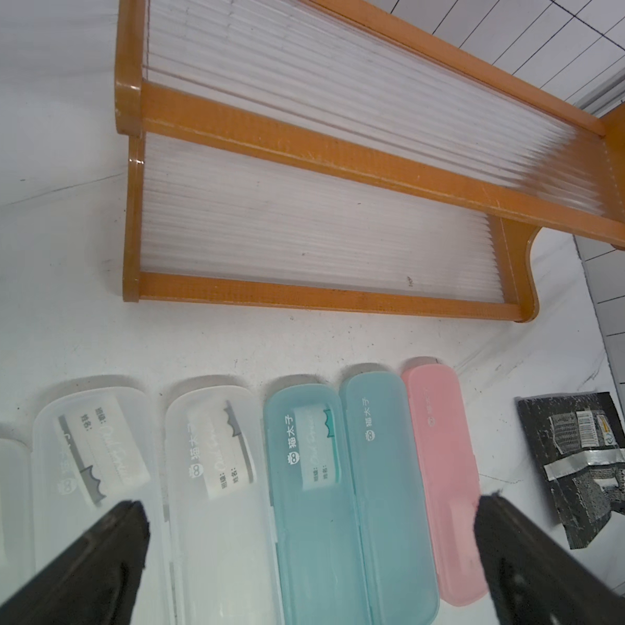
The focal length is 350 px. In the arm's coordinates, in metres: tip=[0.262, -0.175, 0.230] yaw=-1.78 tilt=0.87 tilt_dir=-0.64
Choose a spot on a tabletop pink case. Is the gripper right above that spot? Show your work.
Tabletop pink case: pixel (448, 467)
Going straight down, the gripper lands at: (176, 458)
Error right in the picture ≈ 0.284 m
Error up in the picture ≈ -0.018 m
Picture right, in the arm's axes = (cos(yaw), sin(yaw)) = (cos(-1.78), sin(-1.78)) = (-0.208, -0.978)
Picture up, in the arm's axes = (-sin(yaw), cos(yaw)) = (0.978, -0.208)
Move = error right · picture right + error up · picture up = 0.284 · (-0.208, -0.978) + (-0.018) · (0.978, -0.208) = (-0.077, -0.274) m
Target = tip + move = (0.262, -0.175) + (-0.077, -0.274) = (0.185, -0.449) m
Length of the move = √((-0.077)² + (-0.274)²) = 0.285 m
Lined up (within 0.02 m)? 0.285 ≥ 0.02, so no
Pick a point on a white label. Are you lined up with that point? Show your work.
White label: pixel (316, 452)
Going straight down, the gripper lands at: (176, 458)
Error right in the picture ≈ 0.120 m
Error up in the picture ≈ 0.001 m
Picture right, in the arm's axes = (cos(yaw), sin(yaw)) = (cos(-1.78), sin(-1.78)) = (-0.208, -0.978)
Picture up, in the arm's axes = (-sin(yaw), cos(yaw)) = (0.978, -0.208)
Move = error right · picture right + error up · picture up = 0.120 · (-0.208, -0.978) + 0.001 · (0.978, -0.208) = (-0.024, -0.118) m
Target = tip + move = (0.262, -0.175) + (-0.024, -0.118) = (0.238, -0.293) m
Length of the move = √((-0.024)² + (-0.118)²) = 0.120 m
Lined up (within 0.02 m)? 0.120 ≥ 0.02, so no
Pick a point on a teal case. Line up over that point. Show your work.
Teal case: pixel (320, 556)
Going straight down, the gripper lands at: (176, 458)
Error right in the picture ≈ 0.123 m
Error up in the picture ≈ -0.076 m
Picture right, in the arm's axes = (cos(yaw), sin(yaw)) = (cos(-1.78), sin(-1.78)) = (-0.208, -0.978)
Picture up, in the arm's axes = (-sin(yaw), cos(yaw)) = (0.978, -0.208)
Move = error right · picture right + error up · picture up = 0.123 · (-0.208, -0.978) + (-0.076) · (0.978, -0.208) = (-0.100, -0.104) m
Target = tip + move = (0.262, -0.175) + (-0.100, -0.104) = (0.162, -0.279) m
Length of the move = √((-0.100)² + (-0.104)²) = 0.144 m
Lined up already (within 0.02 m)? 0.144 ≥ 0.02, so no
